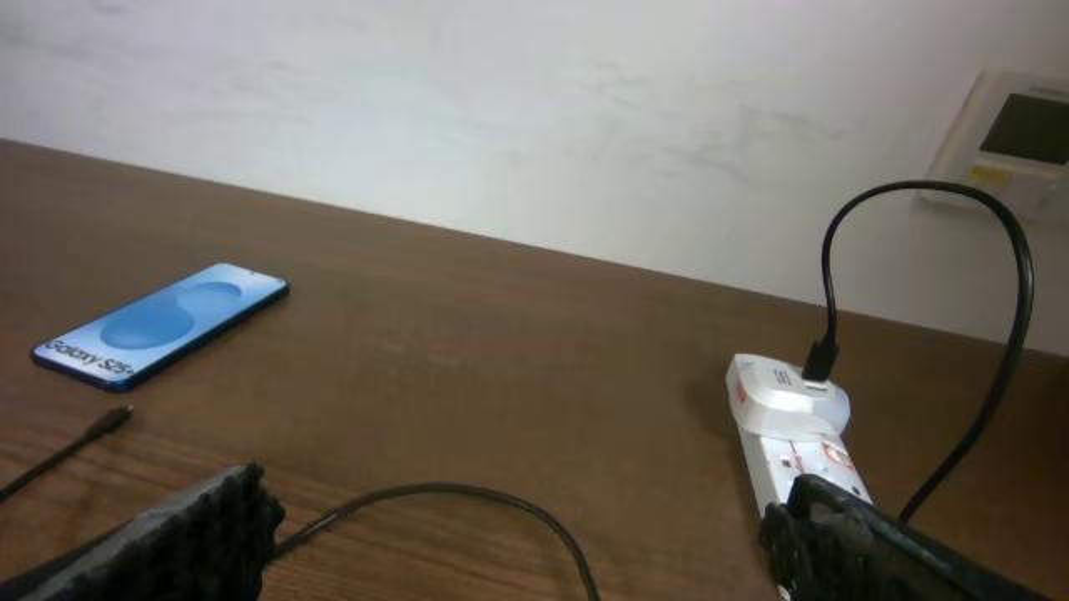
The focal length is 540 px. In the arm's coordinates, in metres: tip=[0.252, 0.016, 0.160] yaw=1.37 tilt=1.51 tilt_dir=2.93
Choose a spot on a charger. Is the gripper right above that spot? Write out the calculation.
Charger: pixel (435, 488)
Going straight down, the gripper lands: below the image
Error right in the image ≈ -0.030 m
Error up in the image ≈ 0.152 m
Image right, in the arm's axes = (cos(yaw), sin(yaw)) = (cos(1.37), sin(1.37)) = (0.199, 0.980)
Image up, in the arm's axes = (-sin(yaw), cos(yaw)) = (-0.980, 0.199)
Move = error right × image right + error up × image up = -0.030 × (0.199, 0.980) + 0.152 × (-0.980, 0.199) = (-0.155, 0.001) m
Target = tip + move = (0.252, 0.016) + (-0.155, 0.001) = (0.097, 0.017) m
Distance to move = √((-0.155)² + 0.001²) = 0.155 m
Lined up (within 0.02 m)? 0.155 ≥ 0.02, so no
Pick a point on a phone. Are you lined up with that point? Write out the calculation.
Phone: pixel (161, 326)
Going straight down, the gripper lands: below the image
Error right in the image ≈ -0.243 m
Error up in the image ≈ 0.259 m
Image right, in the arm's axes = (cos(yaw), sin(yaw)) = (cos(1.37), sin(1.37)) = (0.199, 0.980)
Image up, in the arm's axes = (-sin(yaw), cos(yaw)) = (-0.980, 0.199)
Move = error right × image right + error up × image up = -0.243 × (0.199, 0.980) + 0.259 × (-0.980, 0.199) = (-0.302, -0.187) m
Target = tip + move = (0.252, 0.016) + (-0.302, -0.187) = (-0.050, -0.171) m
Distance to move = √((-0.302)² + (-0.187)²) = 0.355 m
Lined up (within 0.02 m)? 0.355 ≥ 0.02, so no
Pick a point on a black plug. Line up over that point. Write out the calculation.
Black plug: pixel (820, 361)
Going straight down, the gripper lands: below the image
Error right in the image ≈ 0.206 m
Error up in the image ≈ 0.228 m
Image right, in the arm's axes = (cos(yaw), sin(yaw)) = (cos(1.37), sin(1.37)) = (0.199, 0.980)
Image up, in the arm's axes = (-sin(yaw), cos(yaw)) = (-0.980, 0.199)
Move = error right × image right + error up × image up = 0.206 × (0.199, 0.980) + 0.228 × (-0.980, 0.199) = (-0.182, 0.247) m
Target = tip + move = (0.252, 0.016) + (-0.182, 0.247) = (0.070, 0.263) m
Distance to move = √((-0.182)² + 0.247²) = 0.307 m
Lined up before moving (within 0.02 m)? 0.307 ≥ 0.02, so no
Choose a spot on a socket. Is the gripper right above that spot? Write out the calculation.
Socket: pixel (799, 424)
Going straight down, the gripper lands: below the image
Error right in the image ≈ 0.192 m
Error up in the image ≈ 0.201 m
Image right, in the arm's axes = (cos(yaw), sin(yaw)) = (cos(1.37), sin(1.37)) = (0.199, 0.980)
Image up, in the arm's axes = (-sin(yaw), cos(yaw)) = (-0.980, 0.199)
Move = error right × image right + error up × image up = 0.192 × (0.199, 0.980) + 0.201 × (-0.980, 0.199) = (-0.159, 0.228) m
Target = tip + move = (0.252, 0.016) + (-0.159, 0.228) = (0.093, 0.244) m
Distance to move = √((-0.159)² + 0.228²) = 0.278 m
Lined up (within 0.02 m)? 0.278 ≥ 0.02, so no
